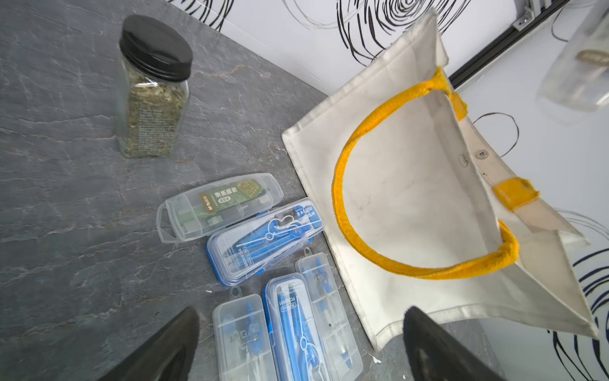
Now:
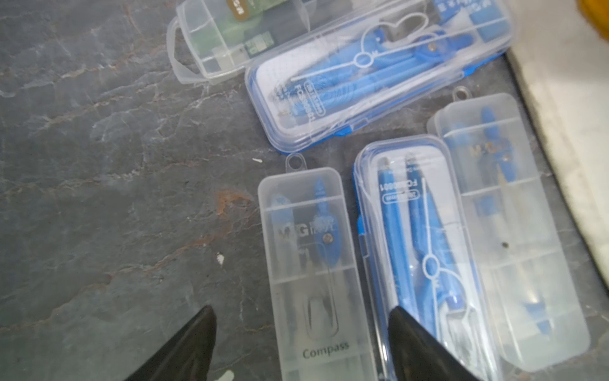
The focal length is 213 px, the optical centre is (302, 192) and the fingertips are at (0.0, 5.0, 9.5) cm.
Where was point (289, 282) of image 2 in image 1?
[233, 373]
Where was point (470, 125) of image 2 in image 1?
[312, 268]
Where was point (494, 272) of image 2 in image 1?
[328, 340]
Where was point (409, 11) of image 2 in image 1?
[286, 214]
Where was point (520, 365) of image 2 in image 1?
out of view
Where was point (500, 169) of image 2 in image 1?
[324, 287]
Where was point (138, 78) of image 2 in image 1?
[123, 236]
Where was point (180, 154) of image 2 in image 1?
[153, 292]
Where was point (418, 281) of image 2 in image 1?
[298, 354]
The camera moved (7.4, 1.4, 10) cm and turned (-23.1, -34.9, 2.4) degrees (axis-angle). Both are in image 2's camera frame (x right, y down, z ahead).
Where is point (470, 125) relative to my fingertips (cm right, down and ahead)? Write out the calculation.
Match in image 1: (312, 268)
Lens distortion: small, but non-square pixels can throw off triangulation
Depth ~ 11.2 cm
Right of the camera ~ 8.9 cm
Down from the camera ~ -3.3 cm
Offset = (right, down, depth) - fingertips = (8.9, -3.3, 11.2) - (0.0, 5.0, 9.5) = (8.9, -8.3, 1.7) cm
Between the fingers? no
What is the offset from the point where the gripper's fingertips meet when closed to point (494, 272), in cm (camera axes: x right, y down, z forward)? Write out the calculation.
Match in image 1: (328, 340)
Lens distortion: small, but non-square pixels can throw off triangulation
Depth ~ 10.7 cm
Right of the camera ~ 9.7 cm
Down from the camera ~ 3.7 cm
Offset = (right, down, depth) - fingertips = (9.7, 3.7, 10.7) - (0.0, 5.0, 9.5) = (9.7, -1.3, 1.2) cm
Between the fingers? no
